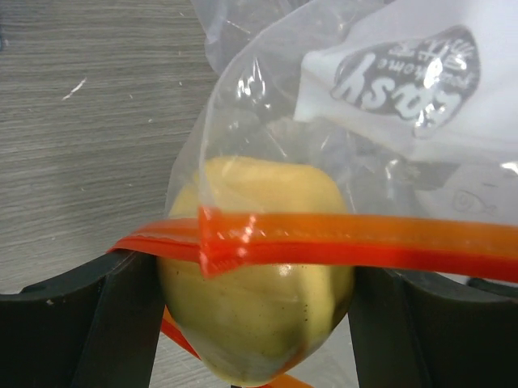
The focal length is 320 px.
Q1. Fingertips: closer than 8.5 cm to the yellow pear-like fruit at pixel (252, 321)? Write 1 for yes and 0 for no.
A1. 1

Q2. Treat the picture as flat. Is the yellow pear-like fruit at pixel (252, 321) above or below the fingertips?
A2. below

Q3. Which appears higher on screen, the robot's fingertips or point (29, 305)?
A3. the robot's fingertips

